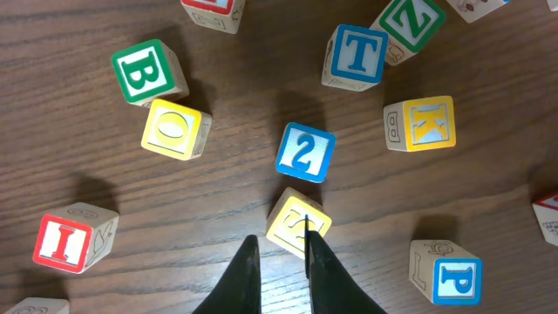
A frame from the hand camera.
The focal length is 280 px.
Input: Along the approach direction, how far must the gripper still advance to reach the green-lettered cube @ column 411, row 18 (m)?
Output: approx. 0.109 meters
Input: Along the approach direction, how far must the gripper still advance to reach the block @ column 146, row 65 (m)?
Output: approx. 0.095 meters
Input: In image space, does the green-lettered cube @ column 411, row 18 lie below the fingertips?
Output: no
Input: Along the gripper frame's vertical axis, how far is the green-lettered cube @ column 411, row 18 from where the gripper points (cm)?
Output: up 7.6 centimeters
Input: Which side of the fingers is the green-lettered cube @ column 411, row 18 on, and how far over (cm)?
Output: right 7.8 centimeters
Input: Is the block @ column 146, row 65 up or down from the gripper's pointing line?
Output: up
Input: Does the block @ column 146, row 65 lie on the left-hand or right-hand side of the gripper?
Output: left
